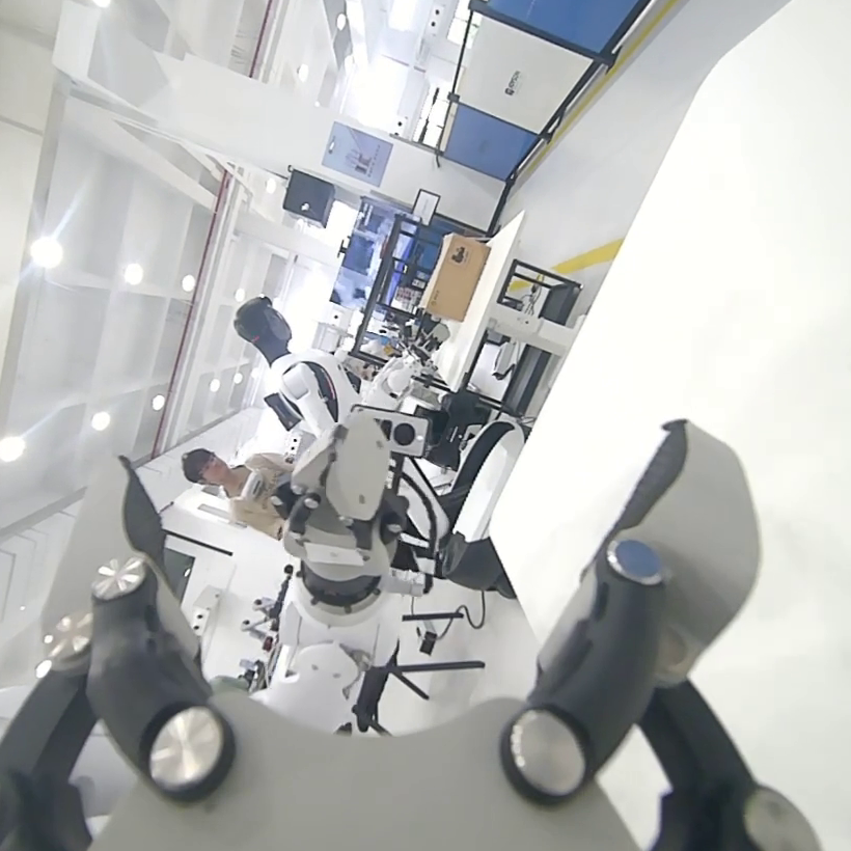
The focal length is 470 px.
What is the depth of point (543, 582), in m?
0.447
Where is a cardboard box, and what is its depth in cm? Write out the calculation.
Position in the image: (461, 263)
Opposite edges: (440, 316), (469, 237)
Apparent span = √((469 − 440)² + (316 − 237)²) = 84 px
Physical span ≈ 33.4 cm
Depth = focal length × physical span ÷ apparent span = 470 × 33.4 ÷ 84 = 186.9 cm
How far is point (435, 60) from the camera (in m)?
4.885
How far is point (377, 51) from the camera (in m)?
4.994
